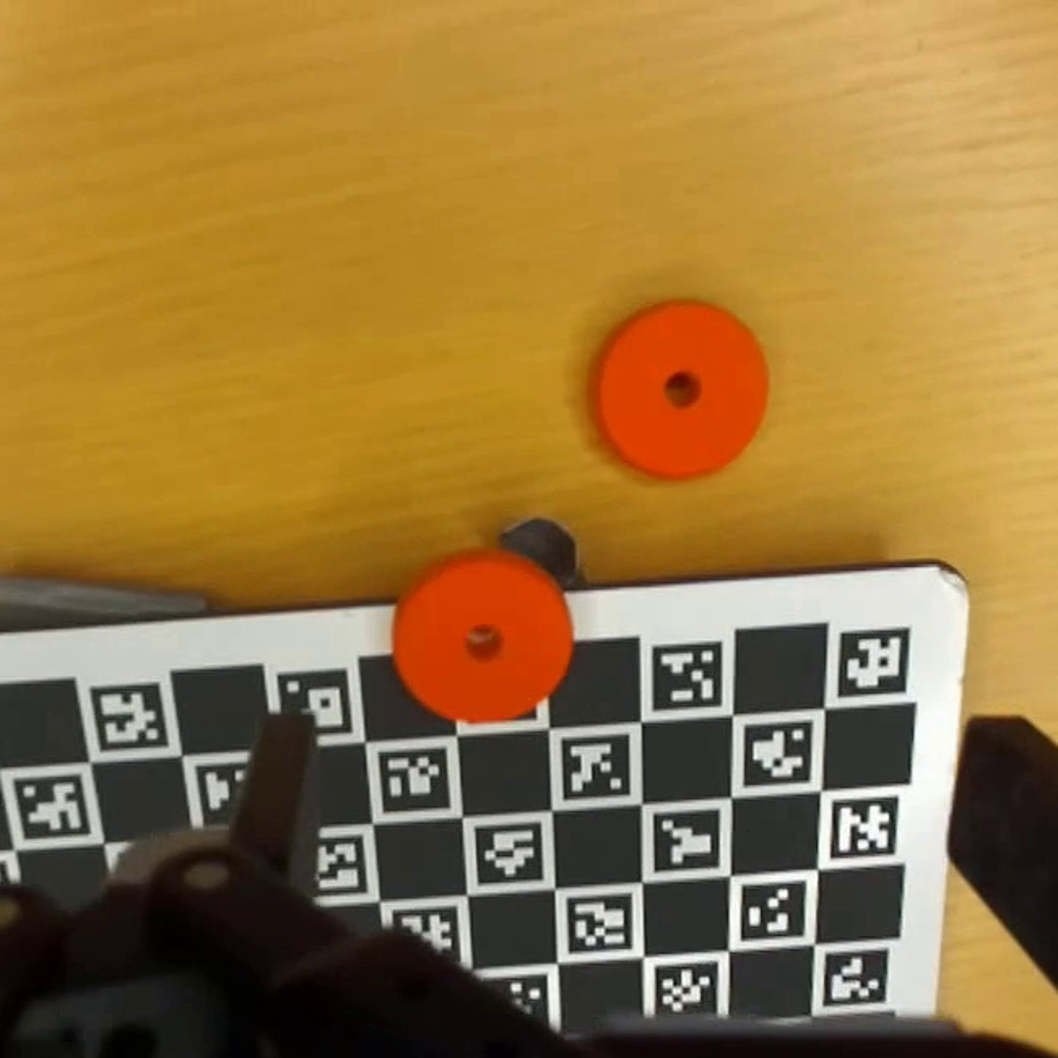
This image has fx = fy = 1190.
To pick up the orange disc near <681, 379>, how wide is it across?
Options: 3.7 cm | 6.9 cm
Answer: 3.7 cm
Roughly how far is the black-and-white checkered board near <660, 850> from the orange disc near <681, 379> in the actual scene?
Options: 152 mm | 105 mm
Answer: 105 mm
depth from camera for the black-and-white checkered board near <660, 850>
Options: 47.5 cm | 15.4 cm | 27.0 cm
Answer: 27.0 cm
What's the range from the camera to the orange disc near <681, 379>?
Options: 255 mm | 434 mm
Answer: 255 mm
